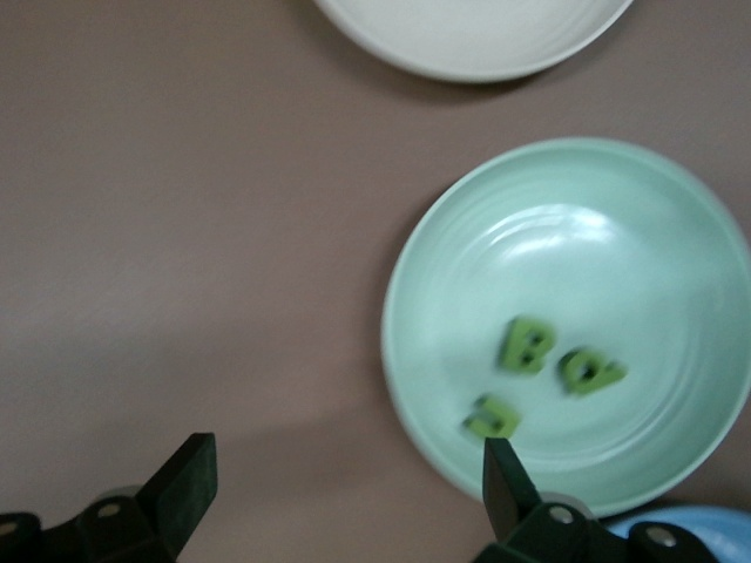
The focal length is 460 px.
Does the part of the blue plate at [723, 528] lie within pixel columns 0 to width / 2?
Answer: No.
Which half of the picture would contain the green plate at [590, 237], right or left, after a flip that keeps the left and right edges where they are?
Answer: Right.
